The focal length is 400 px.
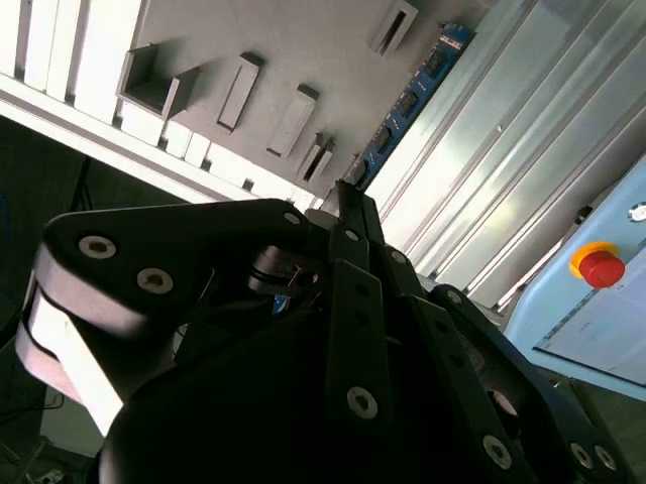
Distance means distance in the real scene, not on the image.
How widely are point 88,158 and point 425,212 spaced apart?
3.673ft

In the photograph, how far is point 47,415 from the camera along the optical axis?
1.699 metres

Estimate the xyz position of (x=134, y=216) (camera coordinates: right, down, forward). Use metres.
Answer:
(-0.041, -0.005, 0.086)

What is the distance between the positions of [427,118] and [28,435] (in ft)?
7.603

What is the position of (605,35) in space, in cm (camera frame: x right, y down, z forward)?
(19.7, -14.1, 27.4)

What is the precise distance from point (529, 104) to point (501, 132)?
28 mm

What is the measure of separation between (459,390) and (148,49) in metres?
0.301

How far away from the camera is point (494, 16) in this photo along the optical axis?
27.3 cm

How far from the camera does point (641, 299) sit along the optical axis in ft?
1.160

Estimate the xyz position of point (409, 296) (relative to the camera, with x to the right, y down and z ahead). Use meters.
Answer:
(0.023, 0.015, 0.106)

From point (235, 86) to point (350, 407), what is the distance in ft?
0.907

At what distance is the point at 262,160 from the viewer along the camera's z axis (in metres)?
0.332

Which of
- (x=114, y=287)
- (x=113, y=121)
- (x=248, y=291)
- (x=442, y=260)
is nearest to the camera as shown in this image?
(x=114, y=287)

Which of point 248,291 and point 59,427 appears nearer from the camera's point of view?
point 248,291

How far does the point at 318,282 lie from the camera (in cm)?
10.6

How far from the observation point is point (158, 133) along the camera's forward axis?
332mm

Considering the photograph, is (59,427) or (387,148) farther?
(59,427)

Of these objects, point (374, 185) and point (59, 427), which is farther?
point (59, 427)

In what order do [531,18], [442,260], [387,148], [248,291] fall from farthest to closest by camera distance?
[442,260], [531,18], [387,148], [248,291]

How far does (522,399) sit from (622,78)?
0.297 metres

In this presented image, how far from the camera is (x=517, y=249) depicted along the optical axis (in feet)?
1.214

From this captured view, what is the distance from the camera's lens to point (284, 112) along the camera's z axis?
0.309 metres

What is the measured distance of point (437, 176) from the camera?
33.8cm
